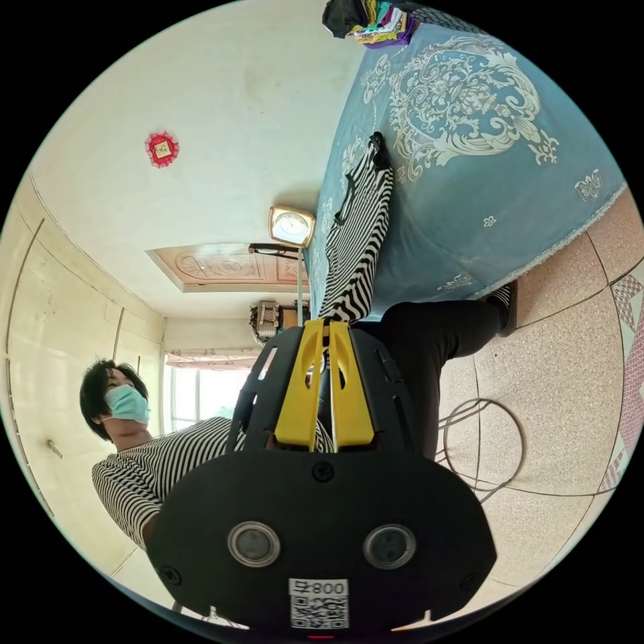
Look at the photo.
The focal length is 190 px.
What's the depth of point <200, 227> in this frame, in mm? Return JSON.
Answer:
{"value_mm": 1118}
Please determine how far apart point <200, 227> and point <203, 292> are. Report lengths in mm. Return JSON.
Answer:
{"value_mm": 1181}
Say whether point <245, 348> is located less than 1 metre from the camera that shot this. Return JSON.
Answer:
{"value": false}
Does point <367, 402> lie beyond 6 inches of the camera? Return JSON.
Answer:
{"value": false}
